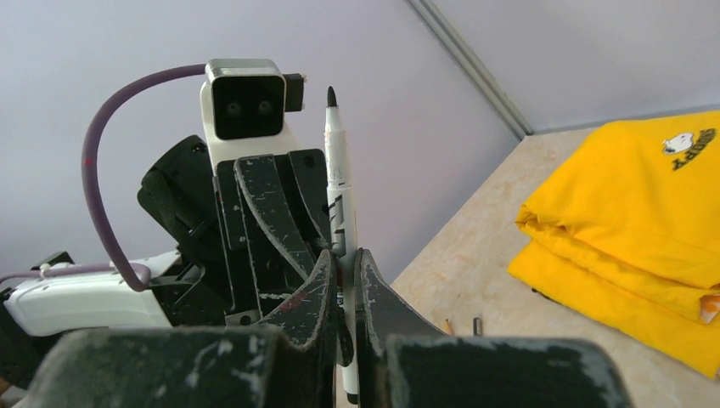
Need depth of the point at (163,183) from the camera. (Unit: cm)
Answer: 26.5 centimeters
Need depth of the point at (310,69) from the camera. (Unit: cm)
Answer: 75.4 centimeters
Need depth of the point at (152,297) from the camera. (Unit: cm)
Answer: 31.9 centimeters
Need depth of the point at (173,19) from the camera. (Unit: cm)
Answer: 68.7 centimeters
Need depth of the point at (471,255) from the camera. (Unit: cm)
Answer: 63.2 centimeters
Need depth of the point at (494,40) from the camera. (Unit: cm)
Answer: 72.5 centimeters
